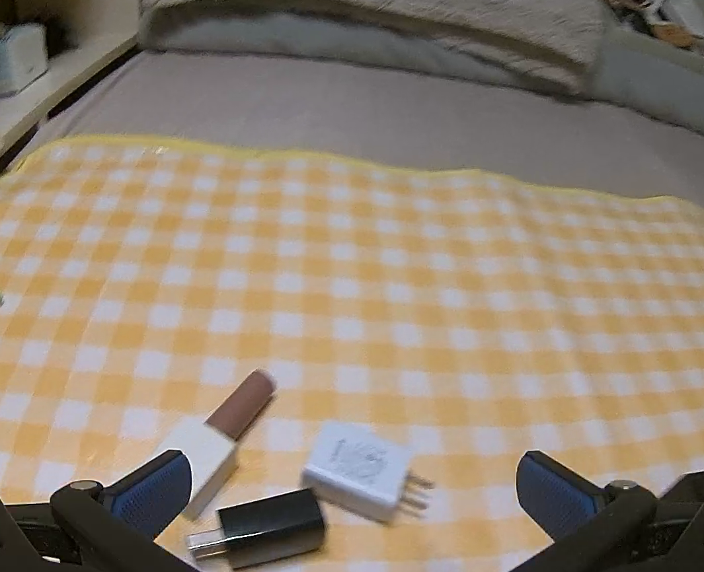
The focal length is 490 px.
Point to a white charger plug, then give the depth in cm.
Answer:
(358,471), 21.7 cm

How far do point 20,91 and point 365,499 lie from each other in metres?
0.63

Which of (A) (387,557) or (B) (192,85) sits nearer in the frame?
(A) (387,557)

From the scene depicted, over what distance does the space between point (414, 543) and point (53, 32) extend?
2.943 ft

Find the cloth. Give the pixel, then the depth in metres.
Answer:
[421, 288], 0.356 metres

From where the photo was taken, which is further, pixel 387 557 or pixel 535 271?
pixel 535 271

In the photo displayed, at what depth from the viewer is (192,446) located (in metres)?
0.21

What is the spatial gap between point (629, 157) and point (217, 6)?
0.64 metres

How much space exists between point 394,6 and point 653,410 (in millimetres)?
634

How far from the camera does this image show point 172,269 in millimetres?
327

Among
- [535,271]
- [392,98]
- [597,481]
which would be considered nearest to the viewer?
[597,481]

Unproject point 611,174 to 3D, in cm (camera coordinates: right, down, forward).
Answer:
(32.6, -14.9, 55.5)

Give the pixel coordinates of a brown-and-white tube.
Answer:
(226, 426)

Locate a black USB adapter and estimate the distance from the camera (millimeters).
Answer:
[268, 527], 183 millimeters

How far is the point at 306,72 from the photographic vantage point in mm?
671

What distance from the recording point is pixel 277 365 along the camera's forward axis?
28.3 centimetres

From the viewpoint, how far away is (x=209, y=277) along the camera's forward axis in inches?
12.93

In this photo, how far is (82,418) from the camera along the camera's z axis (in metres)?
0.23

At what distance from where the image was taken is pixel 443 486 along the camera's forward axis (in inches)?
9.50

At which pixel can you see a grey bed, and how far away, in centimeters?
(355,116), 57.1 centimeters

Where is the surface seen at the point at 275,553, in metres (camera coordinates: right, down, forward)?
(-0.033, 0.114, 0.188)

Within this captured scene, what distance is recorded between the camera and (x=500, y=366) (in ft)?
1.02
